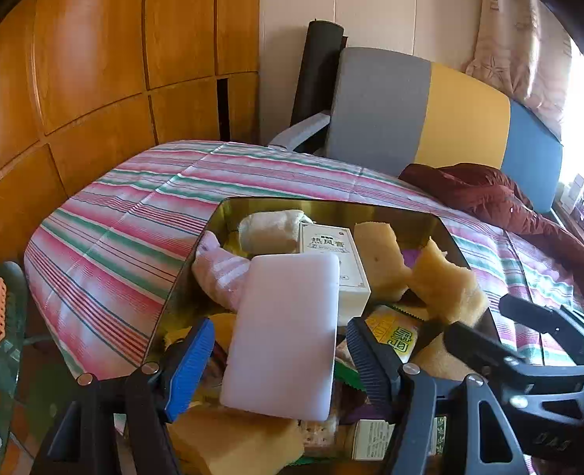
- How far is the surface at (227,383) from where the picture was taken?
- 10.5cm
- Looking at this photo, what's the depth of the surface at (256,290)?
- 13.4cm
- How far is the surface at (390,395) from where the picture was taken?
- 6.2cm
- Tell me the distance from the camera to the surface at (345,165).
- 48.8cm
- I need to know which of the surface at (334,355) and the surface at (200,229) is farther from the camera.
- the surface at (200,229)
- Estimate the camera's range to the surface at (385,158).
- 93.2cm
- How far is it from the surface at (200,229) over to the surface at (227,383)?
- 24.9cm
